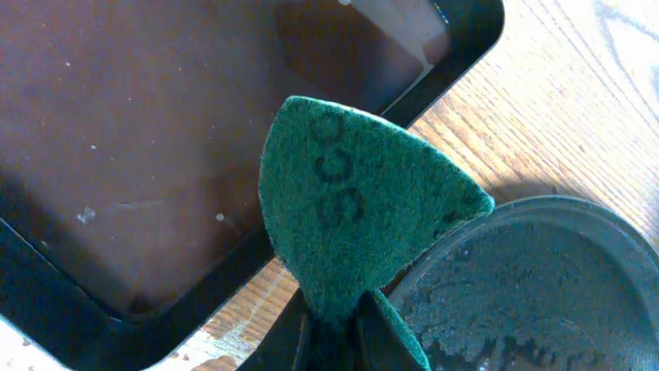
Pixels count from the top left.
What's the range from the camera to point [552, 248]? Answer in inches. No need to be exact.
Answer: around 10 inches
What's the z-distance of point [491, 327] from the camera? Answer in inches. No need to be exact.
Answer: around 9 inches
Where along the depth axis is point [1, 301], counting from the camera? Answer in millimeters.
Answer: around 109 millimeters
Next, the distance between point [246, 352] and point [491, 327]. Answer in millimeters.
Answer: around 167 millimeters
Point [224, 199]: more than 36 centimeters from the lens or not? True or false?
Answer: false
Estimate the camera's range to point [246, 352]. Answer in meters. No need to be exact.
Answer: around 0.18 meters
